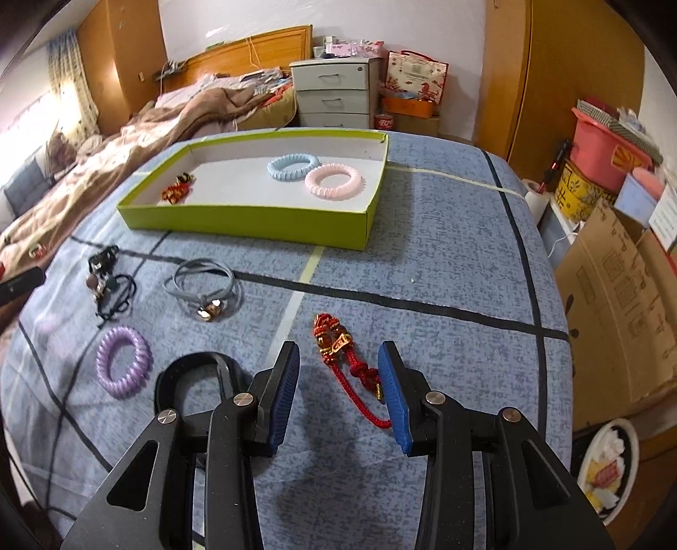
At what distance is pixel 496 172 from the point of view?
244mm

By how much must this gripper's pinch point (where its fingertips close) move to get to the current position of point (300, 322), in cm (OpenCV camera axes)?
(-2.1, -1.5, 1.5)

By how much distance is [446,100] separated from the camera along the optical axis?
1.213 m

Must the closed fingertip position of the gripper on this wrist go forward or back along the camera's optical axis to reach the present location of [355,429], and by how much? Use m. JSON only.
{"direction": "back", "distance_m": 0.022}

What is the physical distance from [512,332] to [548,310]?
0.041 metres

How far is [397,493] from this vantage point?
0.085 meters

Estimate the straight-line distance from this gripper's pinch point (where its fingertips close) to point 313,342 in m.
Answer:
0.016

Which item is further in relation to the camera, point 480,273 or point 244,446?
point 480,273

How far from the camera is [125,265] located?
0.613ft

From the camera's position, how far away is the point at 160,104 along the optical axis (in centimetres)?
128.2

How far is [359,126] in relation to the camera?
3.802 feet

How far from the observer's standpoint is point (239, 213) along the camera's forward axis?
171mm

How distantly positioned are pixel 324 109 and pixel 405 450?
141.1cm

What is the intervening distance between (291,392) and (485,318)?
0.378 feet

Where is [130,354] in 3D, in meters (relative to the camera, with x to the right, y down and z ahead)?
(-0.141, 0.048, 0.132)

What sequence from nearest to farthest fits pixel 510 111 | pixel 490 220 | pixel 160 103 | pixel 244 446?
pixel 244 446, pixel 490 220, pixel 510 111, pixel 160 103

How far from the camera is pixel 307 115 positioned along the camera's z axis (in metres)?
1.160

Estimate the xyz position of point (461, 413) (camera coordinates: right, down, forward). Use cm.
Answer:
(3.9, 4.1, 6.8)

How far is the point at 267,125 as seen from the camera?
1.004 m

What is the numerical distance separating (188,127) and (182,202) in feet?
2.081

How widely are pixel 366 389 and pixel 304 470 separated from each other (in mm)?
50

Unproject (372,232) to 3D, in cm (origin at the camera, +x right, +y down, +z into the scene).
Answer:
(2.7, -3.8, 18.7)

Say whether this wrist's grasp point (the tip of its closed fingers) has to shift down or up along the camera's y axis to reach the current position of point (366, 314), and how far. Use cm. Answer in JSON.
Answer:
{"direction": "up", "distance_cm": 2.0}

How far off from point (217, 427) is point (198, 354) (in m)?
0.068

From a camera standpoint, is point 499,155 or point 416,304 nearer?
point 416,304

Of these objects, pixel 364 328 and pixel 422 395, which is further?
pixel 364 328

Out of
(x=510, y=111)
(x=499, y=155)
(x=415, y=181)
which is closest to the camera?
(x=415, y=181)
